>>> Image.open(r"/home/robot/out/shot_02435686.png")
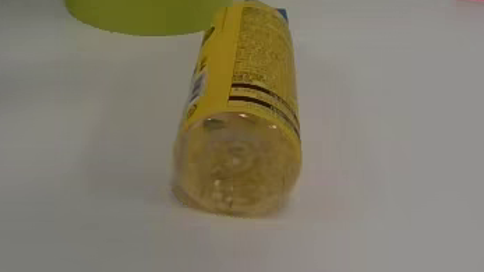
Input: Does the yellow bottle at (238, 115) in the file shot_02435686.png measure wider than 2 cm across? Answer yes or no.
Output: Yes
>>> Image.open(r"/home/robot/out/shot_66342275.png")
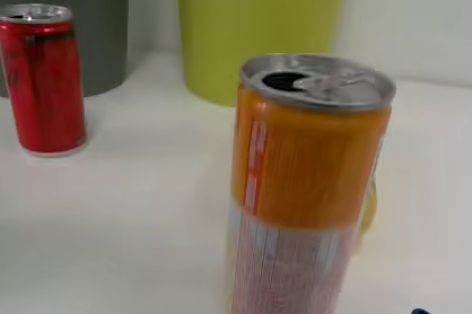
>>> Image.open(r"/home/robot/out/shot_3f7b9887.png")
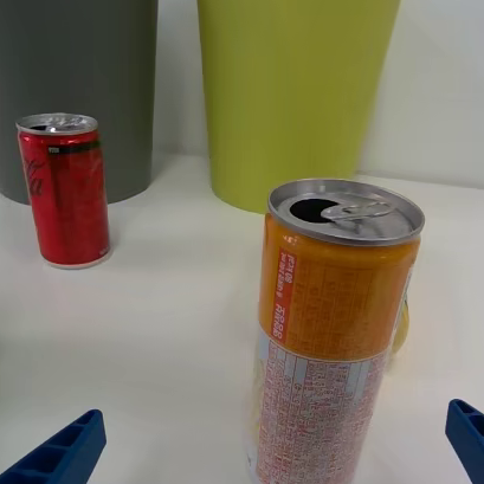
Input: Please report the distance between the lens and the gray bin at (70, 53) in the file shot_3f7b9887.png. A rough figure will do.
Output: The z-distance from the camera to the gray bin at (70, 53) in the file shot_3f7b9887.png is 37 cm.
